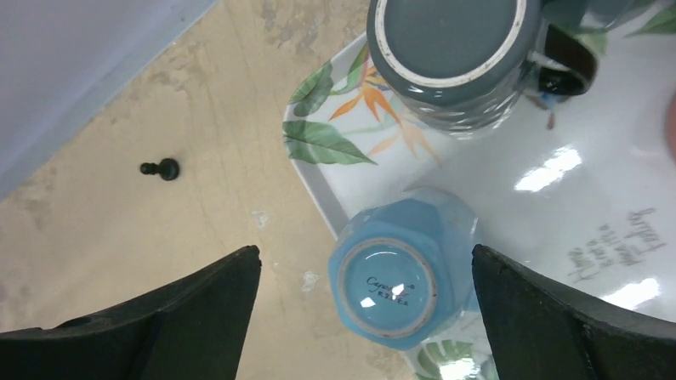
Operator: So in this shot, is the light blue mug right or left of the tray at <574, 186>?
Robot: left
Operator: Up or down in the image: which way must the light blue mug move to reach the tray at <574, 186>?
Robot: up
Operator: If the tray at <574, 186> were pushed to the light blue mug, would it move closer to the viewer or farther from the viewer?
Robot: closer
